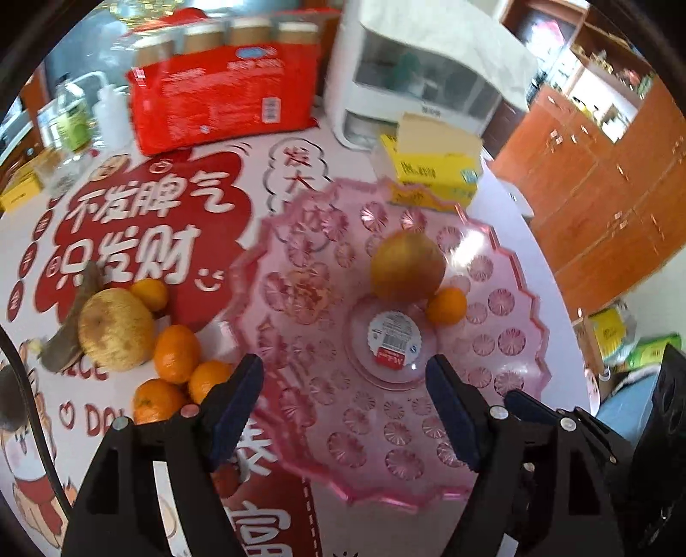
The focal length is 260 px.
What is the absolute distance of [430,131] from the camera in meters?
0.294

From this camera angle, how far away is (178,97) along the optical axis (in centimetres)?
23.0

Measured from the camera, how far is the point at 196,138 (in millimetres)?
298

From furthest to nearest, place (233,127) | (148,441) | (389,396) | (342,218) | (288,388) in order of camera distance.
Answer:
(233,127), (342,218), (389,396), (288,388), (148,441)

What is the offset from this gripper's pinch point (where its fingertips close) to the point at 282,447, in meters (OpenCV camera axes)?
(-0.032, 0.050, -0.008)

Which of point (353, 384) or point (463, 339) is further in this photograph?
point (463, 339)

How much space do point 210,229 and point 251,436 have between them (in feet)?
0.685

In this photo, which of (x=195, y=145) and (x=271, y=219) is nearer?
(x=271, y=219)

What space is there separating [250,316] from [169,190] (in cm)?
24.6

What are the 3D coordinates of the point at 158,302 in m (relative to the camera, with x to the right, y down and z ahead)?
(-0.160, 0.010, 0.191)

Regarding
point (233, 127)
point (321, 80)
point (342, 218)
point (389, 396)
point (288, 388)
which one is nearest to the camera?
point (288, 388)

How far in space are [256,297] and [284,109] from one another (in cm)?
31.6

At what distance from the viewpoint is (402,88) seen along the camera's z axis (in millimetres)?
273

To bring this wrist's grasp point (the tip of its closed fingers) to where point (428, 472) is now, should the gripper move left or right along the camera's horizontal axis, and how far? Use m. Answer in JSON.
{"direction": "right", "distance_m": 0.059}

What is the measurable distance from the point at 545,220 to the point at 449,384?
1893 millimetres

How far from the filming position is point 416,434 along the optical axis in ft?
0.576

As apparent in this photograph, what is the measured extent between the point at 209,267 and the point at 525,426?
26.5cm

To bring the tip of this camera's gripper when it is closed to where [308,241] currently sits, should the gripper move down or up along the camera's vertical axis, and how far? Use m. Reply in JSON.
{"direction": "up", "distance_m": 0.076}

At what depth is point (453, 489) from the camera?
12.3cm

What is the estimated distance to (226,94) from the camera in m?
0.260

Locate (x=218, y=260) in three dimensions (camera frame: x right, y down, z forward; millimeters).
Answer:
(-122, -30, 240)

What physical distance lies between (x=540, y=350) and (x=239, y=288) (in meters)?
0.259

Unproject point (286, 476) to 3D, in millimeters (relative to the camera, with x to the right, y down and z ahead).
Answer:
(-43, 146, 167)

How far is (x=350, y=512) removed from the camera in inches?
6.28

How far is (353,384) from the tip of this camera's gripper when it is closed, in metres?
0.088

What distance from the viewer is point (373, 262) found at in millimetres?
218
